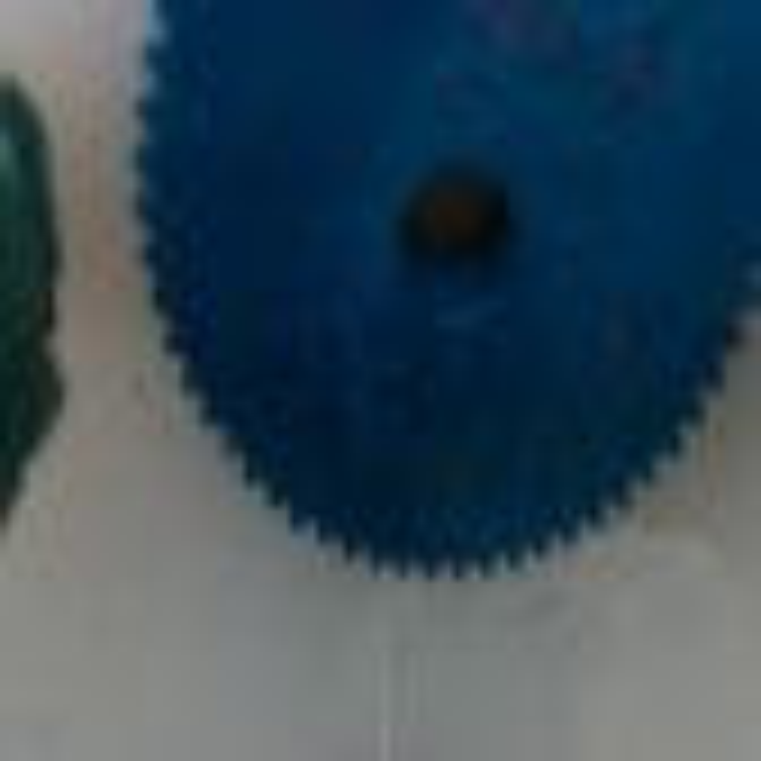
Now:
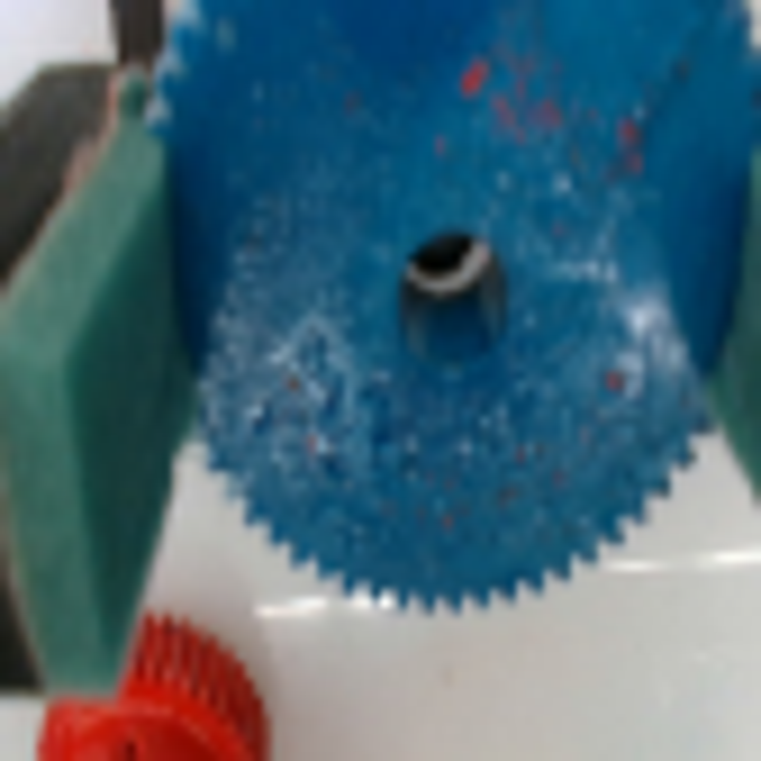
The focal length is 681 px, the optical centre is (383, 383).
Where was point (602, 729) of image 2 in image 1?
out of view
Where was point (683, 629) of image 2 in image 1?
out of view
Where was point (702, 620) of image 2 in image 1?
out of view
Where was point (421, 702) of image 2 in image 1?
out of view
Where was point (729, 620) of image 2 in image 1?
out of view
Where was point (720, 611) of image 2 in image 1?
out of view
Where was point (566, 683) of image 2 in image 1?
out of view
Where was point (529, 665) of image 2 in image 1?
out of view
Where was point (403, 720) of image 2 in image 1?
out of view
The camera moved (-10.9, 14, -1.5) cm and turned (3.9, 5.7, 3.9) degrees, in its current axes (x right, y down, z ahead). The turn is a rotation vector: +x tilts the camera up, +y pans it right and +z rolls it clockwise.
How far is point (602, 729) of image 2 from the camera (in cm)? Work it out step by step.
Same point in image 1: out of view, so can't triangulate
Estimated depth ≈ 42.8 cm
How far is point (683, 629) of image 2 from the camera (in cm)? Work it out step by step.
Same point in image 1: out of view, so can't triangulate
Estimated depth ≈ 40.7 cm
